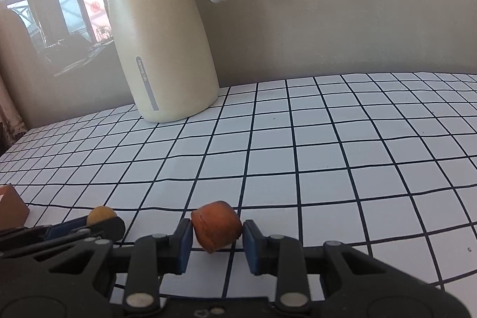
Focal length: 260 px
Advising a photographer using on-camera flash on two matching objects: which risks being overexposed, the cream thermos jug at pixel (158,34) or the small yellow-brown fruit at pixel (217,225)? the small yellow-brown fruit
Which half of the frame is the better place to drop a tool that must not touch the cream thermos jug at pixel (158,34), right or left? right
